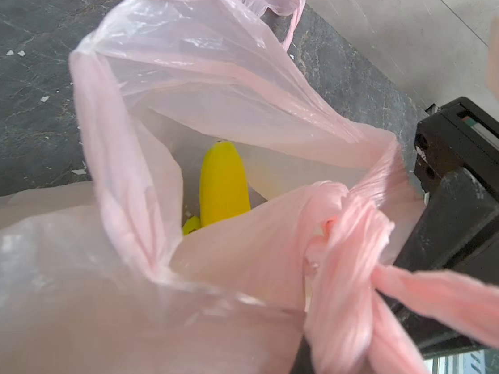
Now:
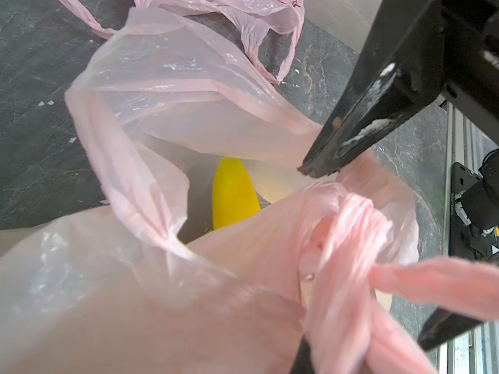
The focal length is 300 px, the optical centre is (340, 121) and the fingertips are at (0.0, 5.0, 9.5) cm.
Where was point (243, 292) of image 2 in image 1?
[240, 306]
